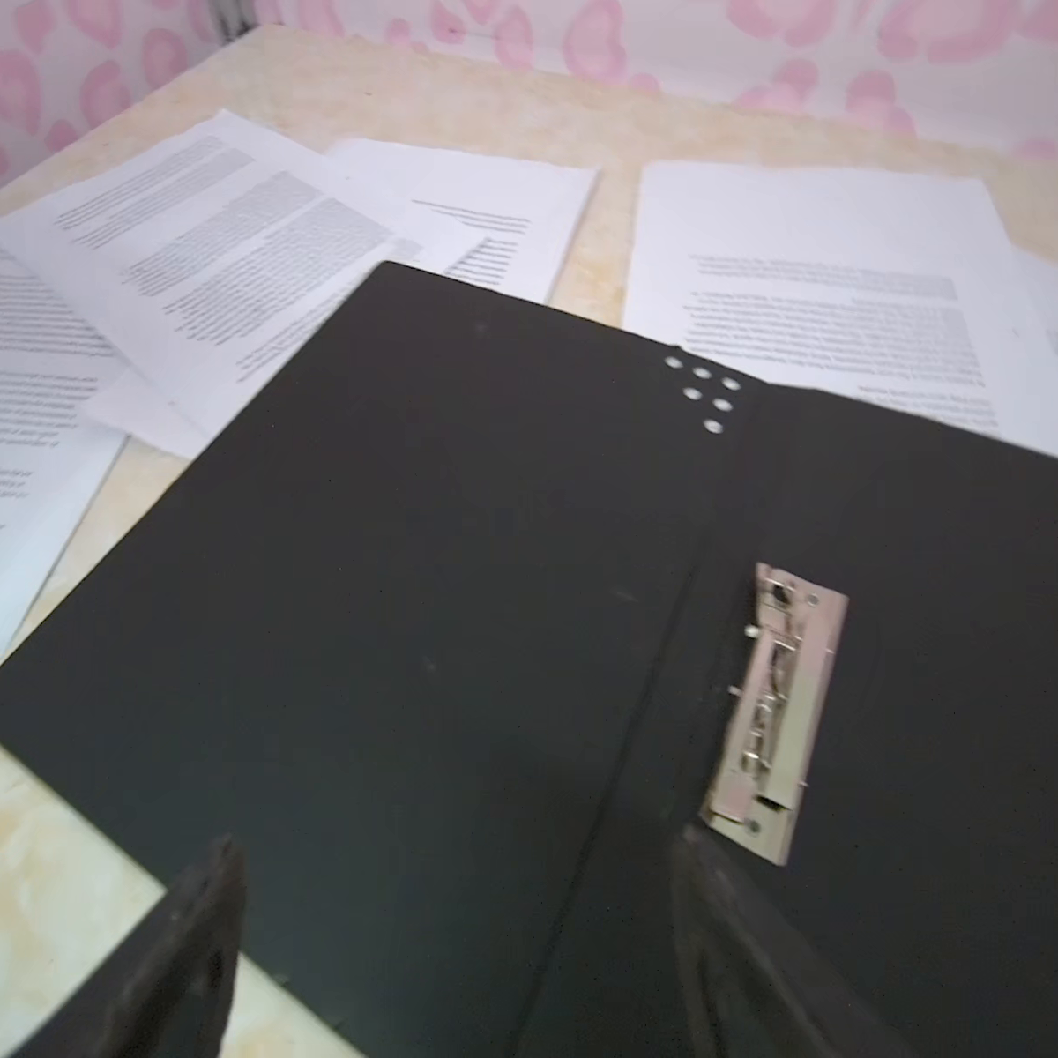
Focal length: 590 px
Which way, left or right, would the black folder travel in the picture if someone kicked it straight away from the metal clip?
Left.

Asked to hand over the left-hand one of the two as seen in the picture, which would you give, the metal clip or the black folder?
The black folder.

